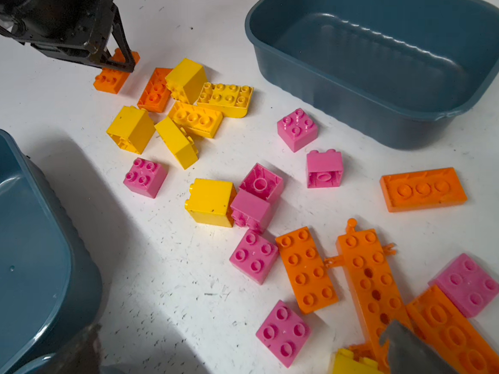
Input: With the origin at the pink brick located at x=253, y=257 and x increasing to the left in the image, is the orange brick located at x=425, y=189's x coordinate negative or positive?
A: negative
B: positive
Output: A
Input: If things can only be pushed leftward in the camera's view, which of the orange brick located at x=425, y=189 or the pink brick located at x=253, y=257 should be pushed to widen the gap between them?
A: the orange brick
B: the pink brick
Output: B
